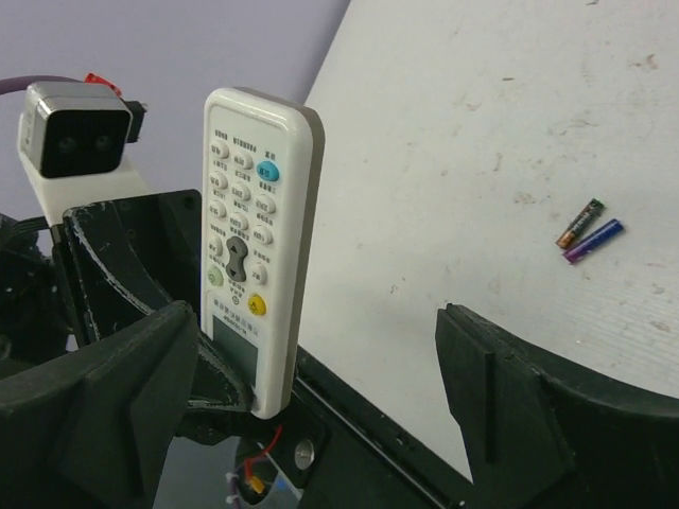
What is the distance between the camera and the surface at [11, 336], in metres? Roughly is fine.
0.29 m.
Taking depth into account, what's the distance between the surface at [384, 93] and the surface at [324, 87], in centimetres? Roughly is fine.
17 cm.
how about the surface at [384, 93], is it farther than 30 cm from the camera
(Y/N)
Y.
